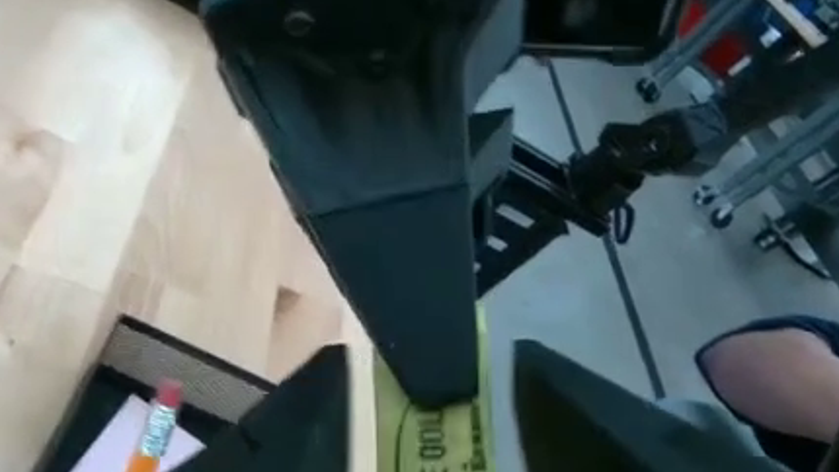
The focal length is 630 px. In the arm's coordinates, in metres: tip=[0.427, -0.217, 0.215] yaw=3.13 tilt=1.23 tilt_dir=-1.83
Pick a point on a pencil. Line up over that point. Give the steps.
Pencil: at (151, 441)
Going straight down, the gripper lands at: (426, 361)
Gap right in the image: about -0.021 m
Gap up in the image: about 0.018 m (as if seen from straight overhead; perspective puts the point's pixel below the landing spot)
Image right, in the arm's axes = (cos(yaw), sin(yaw)) = (cos(3.13), sin(3.13)) = (-1.000, 0.012)
Image up, in the arm's axes = (-sin(yaw), cos(yaw)) = (-0.012, -1.000)
Move = gap right * image right + gap up * image up = -0.021 * (-1.000, 0.012) + 0.018 * (-0.012, -1.000) = (0.021, -0.018) m
Target = tip + move = (0.427, -0.217) + (0.021, -0.018) = (0.448, -0.235) m
Length of the move = sqrt(0.021^2 + (-0.018)^2) = 0.028 m
Lined up to begin with (within 0.02 m)? 0.028 >= 0.02, so no
